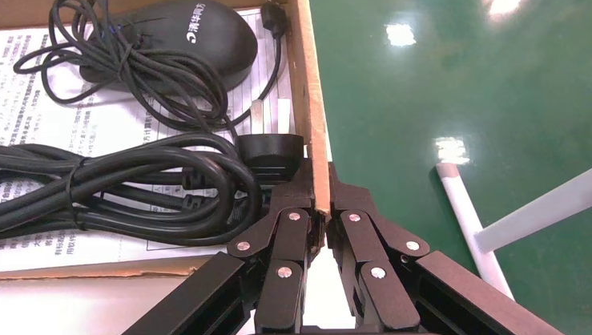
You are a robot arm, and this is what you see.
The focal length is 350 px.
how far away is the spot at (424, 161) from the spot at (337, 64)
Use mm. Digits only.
384
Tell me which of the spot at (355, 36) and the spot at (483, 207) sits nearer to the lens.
spot at (483, 207)
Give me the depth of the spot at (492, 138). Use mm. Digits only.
1015
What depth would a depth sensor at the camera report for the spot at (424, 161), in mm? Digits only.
948
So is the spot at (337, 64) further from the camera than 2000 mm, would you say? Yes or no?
no
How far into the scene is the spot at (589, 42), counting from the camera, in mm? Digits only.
1279
